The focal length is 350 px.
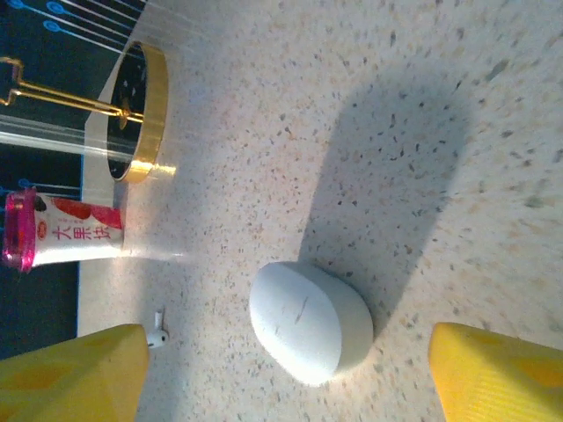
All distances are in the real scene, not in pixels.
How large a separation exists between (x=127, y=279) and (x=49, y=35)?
13.76 inches

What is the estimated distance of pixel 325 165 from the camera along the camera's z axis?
0.17m

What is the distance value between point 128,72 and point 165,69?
0.07 meters

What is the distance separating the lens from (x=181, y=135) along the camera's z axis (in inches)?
12.00

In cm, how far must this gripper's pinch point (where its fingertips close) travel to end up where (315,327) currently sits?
3.8

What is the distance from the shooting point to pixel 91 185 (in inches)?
23.56

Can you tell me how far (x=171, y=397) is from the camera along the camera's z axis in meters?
0.29

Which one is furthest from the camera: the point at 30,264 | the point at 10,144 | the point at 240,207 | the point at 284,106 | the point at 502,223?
the point at 10,144

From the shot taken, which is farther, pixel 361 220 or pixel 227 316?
pixel 227 316

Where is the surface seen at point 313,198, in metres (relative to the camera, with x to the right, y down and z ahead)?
(0.015, -0.008, 0.171)

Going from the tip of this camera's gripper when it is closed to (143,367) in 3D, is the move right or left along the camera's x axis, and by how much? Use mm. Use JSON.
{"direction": "left", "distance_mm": 39}

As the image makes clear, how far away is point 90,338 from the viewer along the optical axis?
0.269 feet

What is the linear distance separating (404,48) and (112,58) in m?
0.51

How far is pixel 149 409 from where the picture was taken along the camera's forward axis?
0.32 metres

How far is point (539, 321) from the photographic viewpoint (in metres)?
0.10

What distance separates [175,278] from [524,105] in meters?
0.27

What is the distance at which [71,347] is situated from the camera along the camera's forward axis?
76 millimetres

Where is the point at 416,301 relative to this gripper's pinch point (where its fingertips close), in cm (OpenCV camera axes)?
(4.8, -0.3, 3.3)

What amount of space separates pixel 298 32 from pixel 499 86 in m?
0.12

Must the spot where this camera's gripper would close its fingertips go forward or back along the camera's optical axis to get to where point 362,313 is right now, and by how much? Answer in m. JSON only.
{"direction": "forward", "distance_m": 0.041}

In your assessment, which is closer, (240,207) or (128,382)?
(128,382)

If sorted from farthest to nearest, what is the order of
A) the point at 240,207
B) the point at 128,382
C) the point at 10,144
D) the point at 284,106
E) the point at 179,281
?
the point at 10,144 → the point at 179,281 → the point at 240,207 → the point at 284,106 → the point at 128,382

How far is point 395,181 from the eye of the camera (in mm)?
136

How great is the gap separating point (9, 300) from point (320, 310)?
722mm

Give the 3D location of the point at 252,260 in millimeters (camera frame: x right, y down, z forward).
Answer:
(-18, 28, 208)

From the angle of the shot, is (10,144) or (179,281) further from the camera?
(10,144)

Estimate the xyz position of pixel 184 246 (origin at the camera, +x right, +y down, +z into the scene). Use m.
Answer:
(-0.082, 0.027, 0.285)
